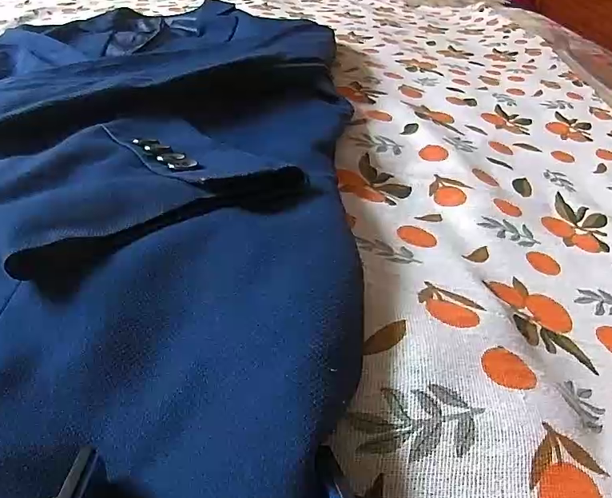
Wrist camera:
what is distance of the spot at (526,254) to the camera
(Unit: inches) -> Approximately 9.9 in.
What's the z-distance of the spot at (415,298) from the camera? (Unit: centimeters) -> About 17.9 cm.
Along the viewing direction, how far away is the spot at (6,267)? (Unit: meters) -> I'd estimate 0.148 m.
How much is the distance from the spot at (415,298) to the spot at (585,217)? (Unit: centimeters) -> Close to 19.2 cm.
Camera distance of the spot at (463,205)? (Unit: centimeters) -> 28.9 cm or so.
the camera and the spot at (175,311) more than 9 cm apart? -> yep
